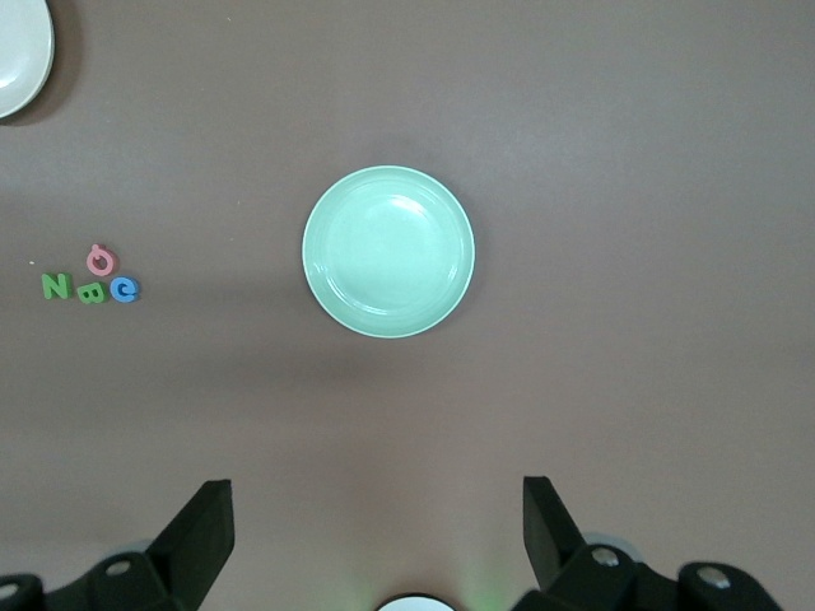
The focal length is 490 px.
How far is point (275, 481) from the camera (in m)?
0.654
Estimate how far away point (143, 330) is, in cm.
61.9
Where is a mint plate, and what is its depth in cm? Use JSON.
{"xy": [389, 251], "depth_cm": 58.7}
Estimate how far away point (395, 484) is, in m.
0.650
